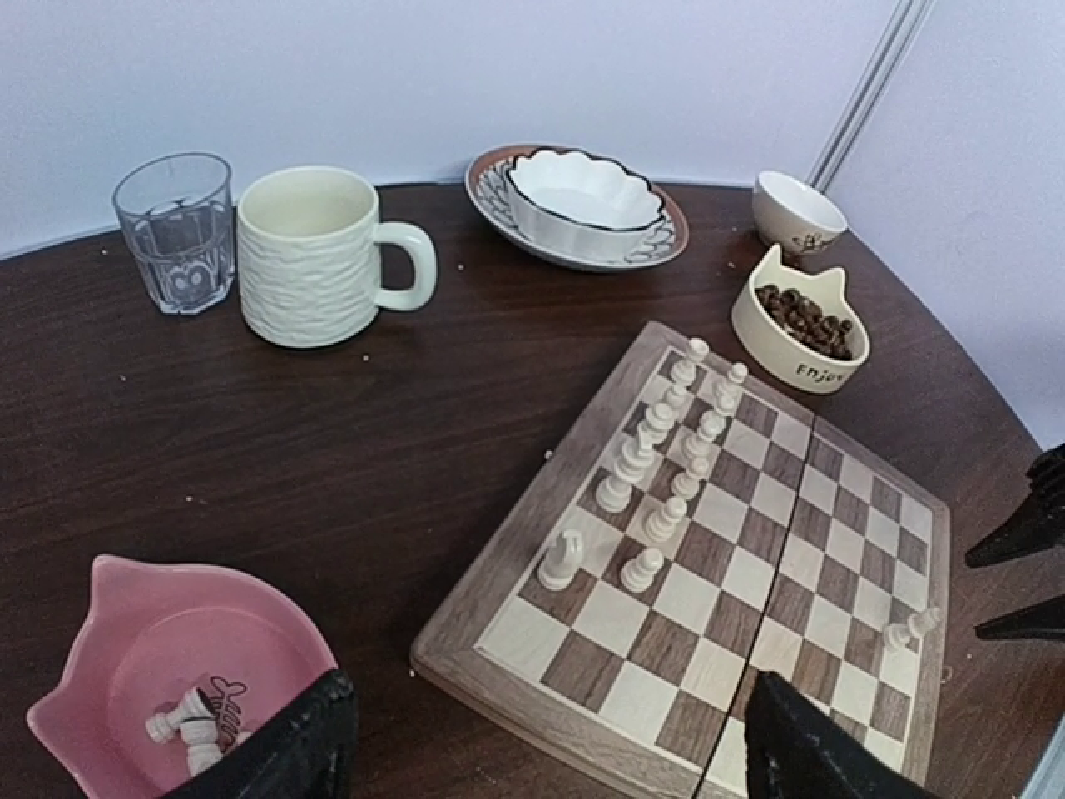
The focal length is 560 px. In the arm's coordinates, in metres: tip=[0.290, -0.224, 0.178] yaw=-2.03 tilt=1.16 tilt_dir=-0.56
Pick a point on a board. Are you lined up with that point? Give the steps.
Board: pixel (807, 545)
Where the gripper would land if lowered straight down: (467, 772)
Offset right in the picture ≈ 0.191 m
Offset up in the picture ≈ 0.123 m
Picture right, in the arm's axes = (cos(yaw), sin(yaw)) = (cos(-2.03), sin(-2.03)) = (-0.443, -0.896)
Picture up, in the arm's axes = (-sin(yaw), cos(yaw)) = (0.896, -0.443)
Move = offset right × picture right + offset up × picture up = 0.191 × (-0.443, -0.896) + 0.123 × (0.896, -0.443) = (0.026, -0.226) m
New position = tip + move = (0.290, -0.224) + (0.026, -0.226) = (0.316, -0.450) m
Length of the move = √(0.026² + (-0.226)²) = 0.227 m
Lined up (within 0.02 m)? 0.227 ≥ 0.02, so no
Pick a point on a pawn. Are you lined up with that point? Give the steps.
Pawn: pixel (638, 573)
Where the gripper would land if lowered straight down: (467, 772)
Offset right in the picture ≈ 0.071 m
Offset up in the picture ≈ 0.092 m
Picture right, in the arm's axes = (cos(yaw), sin(yaw)) = (cos(-2.03), sin(-2.03)) = (-0.443, -0.896)
Picture up, in the arm's axes = (-sin(yaw), cos(yaw)) = (0.896, -0.443)
Move = offset right × picture right + offset up × picture up = 0.071 × (-0.443, -0.896) + 0.092 × (0.896, -0.443) = (0.051, -0.104) m
New position = tip + move = (0.290, -0.224) + (0.051, -0.104) = (0.341, -0.328) m
Length of the move = √(0.051² + (-0.104)²) = 0.116 m
Lined up (within 0.02 m)? 0.116 ≥ 0.02, so no
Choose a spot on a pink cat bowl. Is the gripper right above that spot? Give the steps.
Pink cat bowl: pixel (168, 631)
Where the gripper would land if lowered straight down: (467, 772)
Offset right in the picture ≈ -0.147 m
Offset up in the picture ≈ 0.038 m
Picture right, in the arm's axes = (cos(yaw), sin(yaw)) = (cos(-2.03), sin(-2.03)) = (-0.443, -0.896)
Picture up, in the arm's axes = (-sin(yaw), cos(yaw)) = (0.896, -0.443)
Move = offset right × picture right + offset up × picture up = -0.147 × (-0.443, -0.896) + 0.038 × (0.896, -0.443) = (0.099, 0.115) m
New position = tip + move = (0.290, -0.224) + (0.099, 0.115) = (0.389, -0.109) m
Length of the move = √(0.099² + 0.115²) = 0.152 m
Lined up (within 0.02 m)? 0.152 ≥ 0.02, so no
